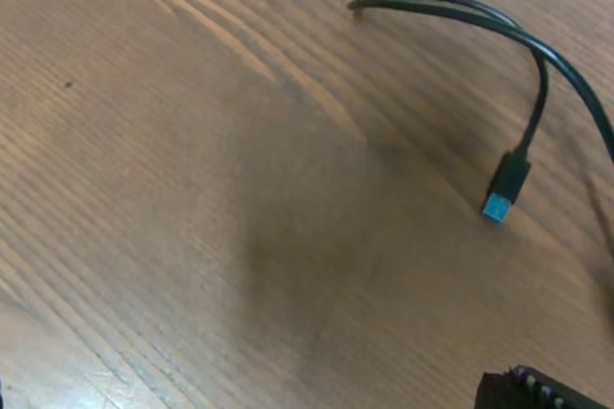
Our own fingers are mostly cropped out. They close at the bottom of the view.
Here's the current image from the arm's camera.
Operator: Are the gripper fingertips closer than 10 centimeters to the small plug?
a: Yes
b: No
Robot: b
